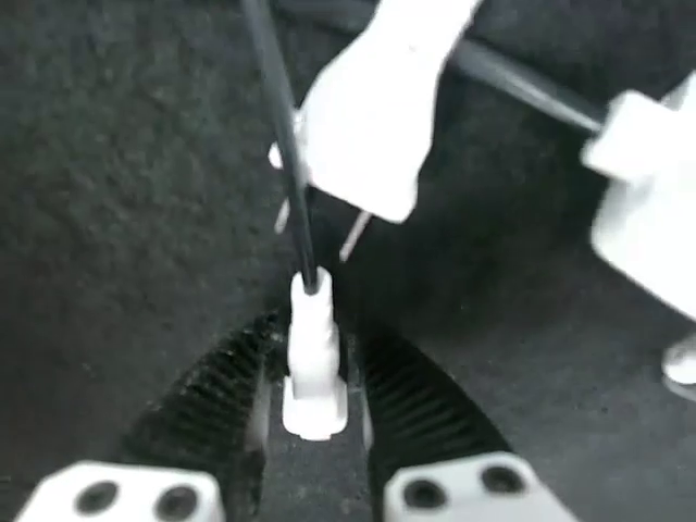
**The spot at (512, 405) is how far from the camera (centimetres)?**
13.5

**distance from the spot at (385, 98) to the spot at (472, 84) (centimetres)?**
1.6

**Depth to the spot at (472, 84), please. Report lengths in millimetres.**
75

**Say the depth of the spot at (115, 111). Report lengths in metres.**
0.079

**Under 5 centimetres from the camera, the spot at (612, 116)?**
no

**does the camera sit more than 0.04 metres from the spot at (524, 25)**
yes

